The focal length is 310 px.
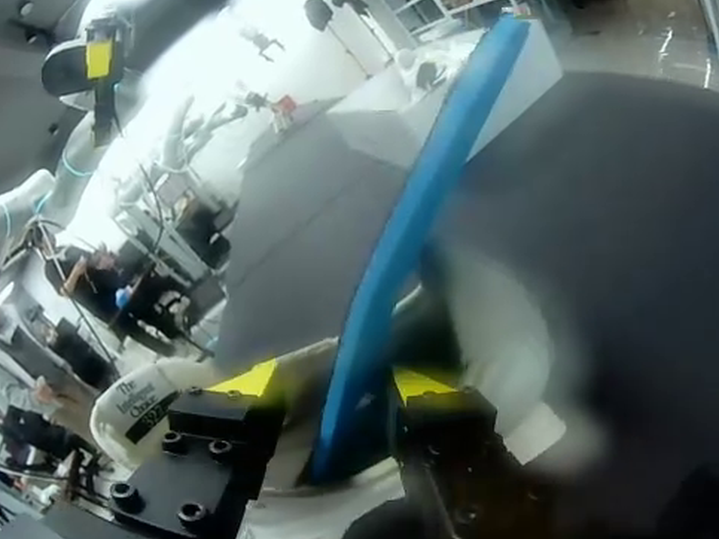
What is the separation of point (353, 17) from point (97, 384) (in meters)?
6.15

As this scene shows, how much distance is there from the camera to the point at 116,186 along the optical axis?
1.40 metres

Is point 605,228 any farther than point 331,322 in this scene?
No

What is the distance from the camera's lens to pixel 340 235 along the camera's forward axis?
423 millimetres

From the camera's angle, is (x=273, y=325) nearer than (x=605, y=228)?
No

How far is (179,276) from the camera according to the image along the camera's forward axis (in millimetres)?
1964

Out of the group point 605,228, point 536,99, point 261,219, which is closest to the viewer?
point 605,228

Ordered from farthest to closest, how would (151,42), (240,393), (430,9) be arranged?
(430,9) > (151,42) > (240,393)

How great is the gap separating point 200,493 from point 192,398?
0.103 ft

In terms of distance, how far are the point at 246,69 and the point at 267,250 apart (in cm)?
423.2

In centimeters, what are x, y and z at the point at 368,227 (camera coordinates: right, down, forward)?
(1.1, -5.3, 39.4)

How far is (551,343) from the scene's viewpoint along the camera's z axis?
16.7 centimetres

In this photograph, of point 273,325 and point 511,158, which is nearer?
point 511,158

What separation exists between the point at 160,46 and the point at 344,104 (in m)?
4.44

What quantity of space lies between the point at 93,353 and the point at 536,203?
434.5cm

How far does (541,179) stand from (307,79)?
14.922 ft

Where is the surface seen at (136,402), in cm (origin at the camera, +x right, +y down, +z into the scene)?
(-10.0, 6.3, 10.8)

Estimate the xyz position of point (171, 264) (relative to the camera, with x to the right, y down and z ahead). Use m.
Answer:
(-1.303, -0.020, 1.918)

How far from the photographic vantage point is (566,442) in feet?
0.40

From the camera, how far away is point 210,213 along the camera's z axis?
3307 millimetres

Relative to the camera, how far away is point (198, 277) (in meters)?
2.00

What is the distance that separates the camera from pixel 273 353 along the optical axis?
0.34m

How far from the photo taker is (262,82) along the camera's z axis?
3.67 meters
